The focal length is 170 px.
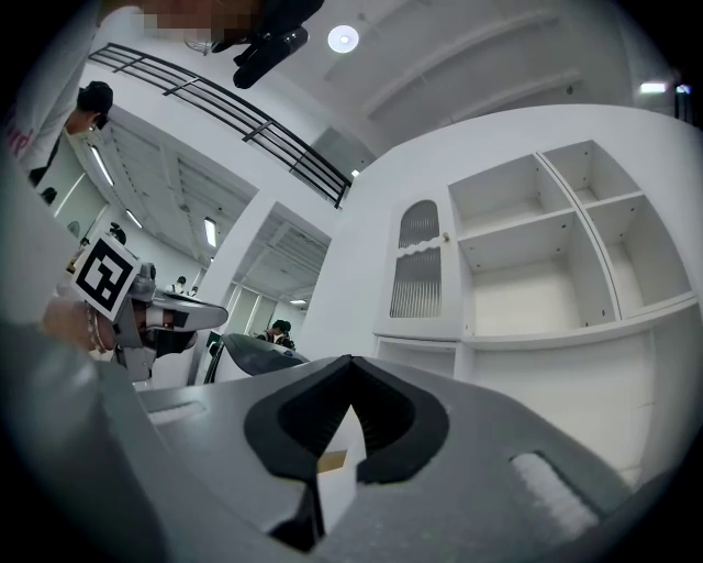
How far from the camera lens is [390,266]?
2.109ft

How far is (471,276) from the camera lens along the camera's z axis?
1.887 ft

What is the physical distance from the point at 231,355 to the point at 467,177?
1292 millimetres

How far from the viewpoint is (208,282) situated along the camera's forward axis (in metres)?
1.057

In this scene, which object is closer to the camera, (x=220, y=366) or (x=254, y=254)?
(x=220, y=366)

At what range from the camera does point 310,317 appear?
1486 mm

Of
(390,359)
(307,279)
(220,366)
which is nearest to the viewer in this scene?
(390,359)

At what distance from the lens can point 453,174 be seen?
2.949 feet

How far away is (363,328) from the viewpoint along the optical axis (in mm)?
949

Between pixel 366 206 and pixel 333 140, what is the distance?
2.504m

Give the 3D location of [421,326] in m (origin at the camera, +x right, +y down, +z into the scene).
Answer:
(0.198, 0.138, 0.443)

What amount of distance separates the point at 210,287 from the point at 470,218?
1.770m

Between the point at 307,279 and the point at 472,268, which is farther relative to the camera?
the point at 307,279

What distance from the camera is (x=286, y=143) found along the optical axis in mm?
1853

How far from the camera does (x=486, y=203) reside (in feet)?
1.979

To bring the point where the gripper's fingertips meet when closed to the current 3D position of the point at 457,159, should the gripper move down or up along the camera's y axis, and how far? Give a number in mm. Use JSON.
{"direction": "up", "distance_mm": 887}

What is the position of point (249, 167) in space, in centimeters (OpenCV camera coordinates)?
(-102.5, -110.5, 133.5)

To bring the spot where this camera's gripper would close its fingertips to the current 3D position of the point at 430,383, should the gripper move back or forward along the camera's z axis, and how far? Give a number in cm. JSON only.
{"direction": "back", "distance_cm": 3.7}

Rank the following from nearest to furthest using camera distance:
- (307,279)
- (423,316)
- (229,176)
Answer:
(423,316)
(229,176)
(307,279)

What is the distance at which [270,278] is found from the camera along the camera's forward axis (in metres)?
4.356

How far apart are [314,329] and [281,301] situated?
5.180 m

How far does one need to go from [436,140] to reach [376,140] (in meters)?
2.512

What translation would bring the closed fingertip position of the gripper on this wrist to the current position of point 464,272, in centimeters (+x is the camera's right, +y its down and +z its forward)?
(36.0, -7.0, 35.8)

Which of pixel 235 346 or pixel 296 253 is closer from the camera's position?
pixel 235 346

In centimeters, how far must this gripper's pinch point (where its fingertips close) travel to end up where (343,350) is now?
96.3

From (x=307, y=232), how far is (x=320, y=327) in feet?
3.751

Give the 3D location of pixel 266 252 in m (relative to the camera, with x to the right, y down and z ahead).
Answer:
(-1.630, -0.481, 2.943)
